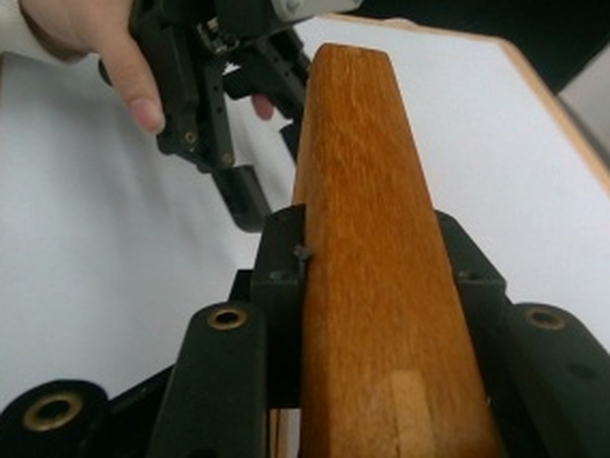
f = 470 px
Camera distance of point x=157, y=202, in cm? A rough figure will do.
That's 28 centimetres.
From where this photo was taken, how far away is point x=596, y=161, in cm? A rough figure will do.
46 centimetres or so.
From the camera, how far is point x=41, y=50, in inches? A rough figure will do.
About 10 inches.
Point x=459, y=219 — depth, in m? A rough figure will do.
That's 0.35 metres.
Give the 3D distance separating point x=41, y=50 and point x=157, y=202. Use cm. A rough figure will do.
My estimate is 10 centimetres.
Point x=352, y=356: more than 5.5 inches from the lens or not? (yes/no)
no
